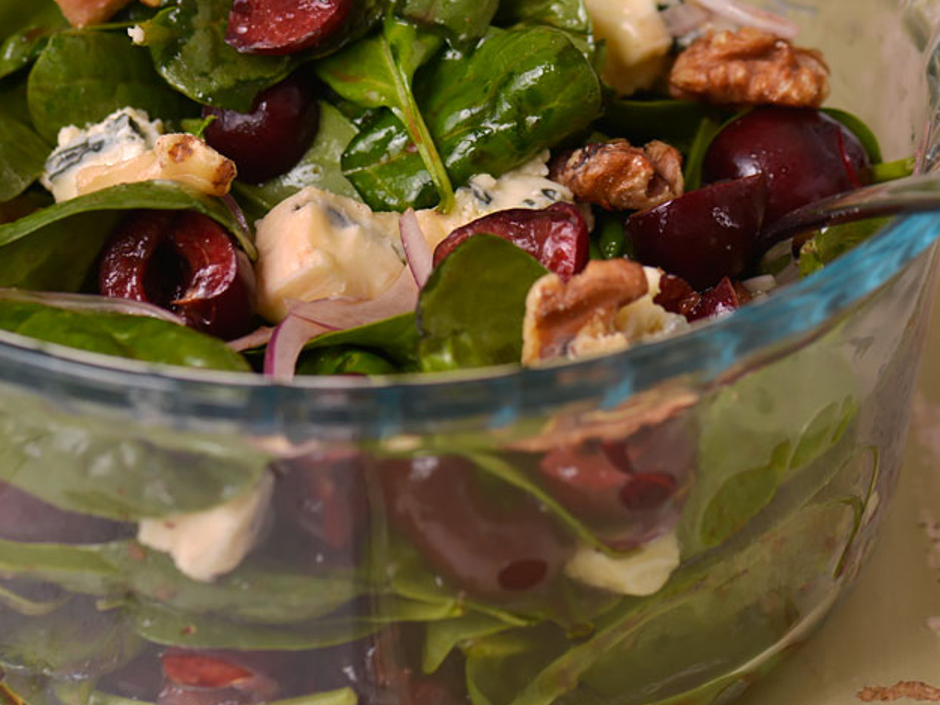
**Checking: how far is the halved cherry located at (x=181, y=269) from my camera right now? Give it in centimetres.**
36 centimetres

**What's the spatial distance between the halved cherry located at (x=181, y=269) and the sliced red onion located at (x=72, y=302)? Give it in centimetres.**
2 centimetres

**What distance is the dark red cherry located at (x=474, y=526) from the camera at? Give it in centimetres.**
31 centimetres

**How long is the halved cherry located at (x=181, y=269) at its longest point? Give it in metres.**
0.02 metres

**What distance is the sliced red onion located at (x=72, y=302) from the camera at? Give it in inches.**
13 inches

